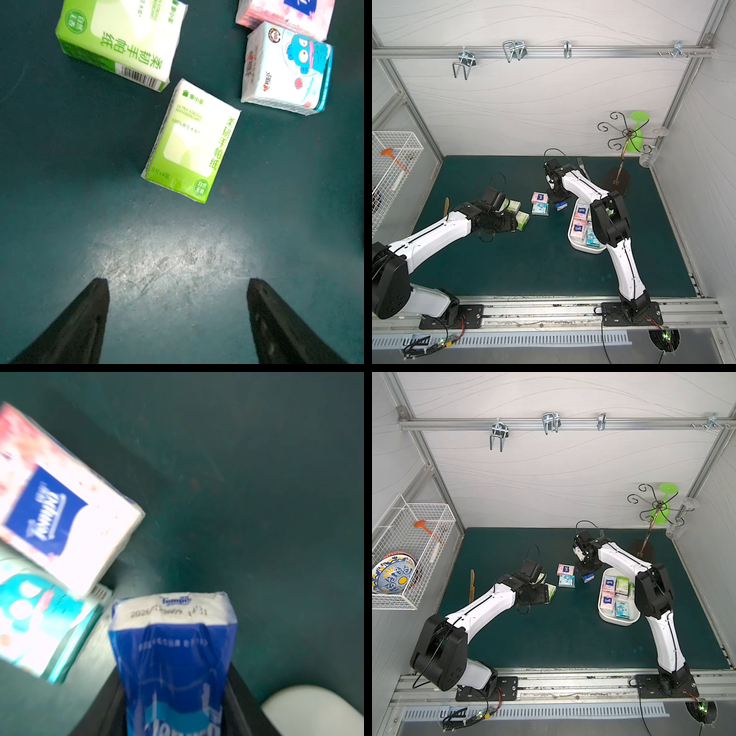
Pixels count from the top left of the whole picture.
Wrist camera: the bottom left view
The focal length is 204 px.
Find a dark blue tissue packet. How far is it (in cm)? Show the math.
Position in the image: (171, 649)
Edge pixels: (116, 664), (229, 664)
Size in pixels = 229 - 116 = 113 px
True size: about 3.6 cm
Distance from the camera = focal length * true size / size in pixels = 204 * 3.6 / 113 = 6.5 cm
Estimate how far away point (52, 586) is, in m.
0.110
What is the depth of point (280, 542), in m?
0.139
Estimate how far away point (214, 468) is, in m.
0.130
